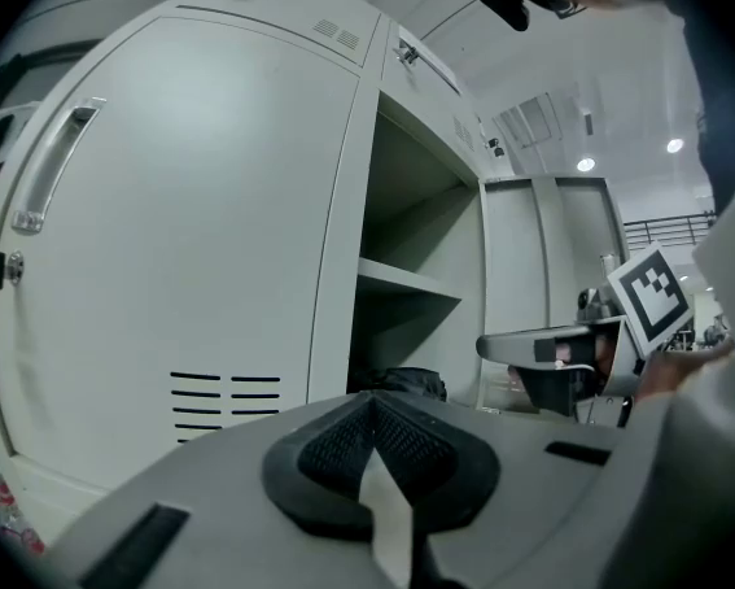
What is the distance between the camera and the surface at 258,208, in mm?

107 mm

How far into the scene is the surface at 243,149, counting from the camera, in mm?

98 mm

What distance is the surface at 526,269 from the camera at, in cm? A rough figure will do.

27 cm

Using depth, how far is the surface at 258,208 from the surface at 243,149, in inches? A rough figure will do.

2 in

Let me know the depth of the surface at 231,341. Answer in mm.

98 mm

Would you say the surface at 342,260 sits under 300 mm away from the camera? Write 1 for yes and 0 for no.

1

